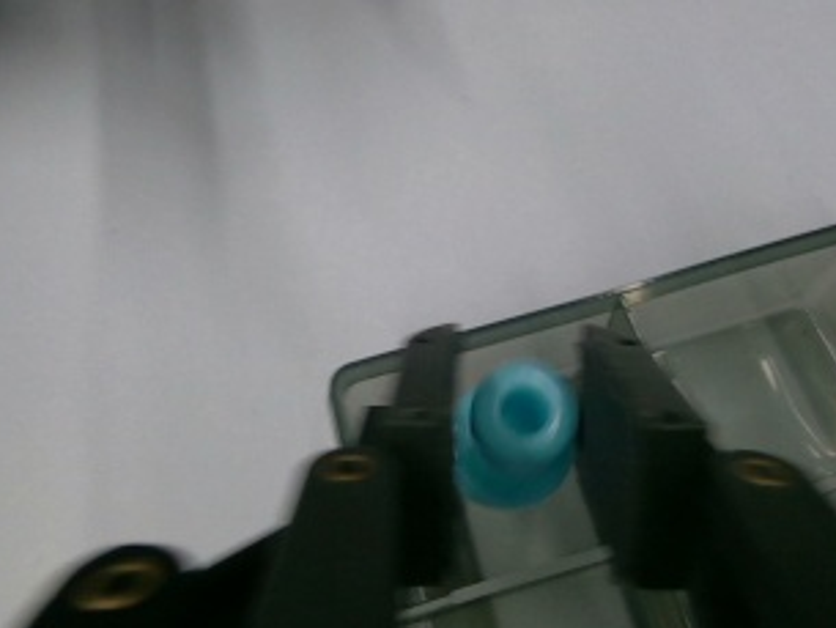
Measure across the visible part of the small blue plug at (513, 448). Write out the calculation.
True size: about 2.3 cm
Edges: (509, 509), (520, 364)
Size in the image = sqrt((520 - 509)^2 + (509 - 364)^2) = 145 px
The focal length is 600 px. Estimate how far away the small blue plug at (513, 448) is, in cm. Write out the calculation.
Depth = focal length * true size / size in the image = 600 * 2.3 / 145 = 9.5 cm
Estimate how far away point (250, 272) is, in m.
0.187
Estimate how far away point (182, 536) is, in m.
0.156
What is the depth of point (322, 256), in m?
0.187
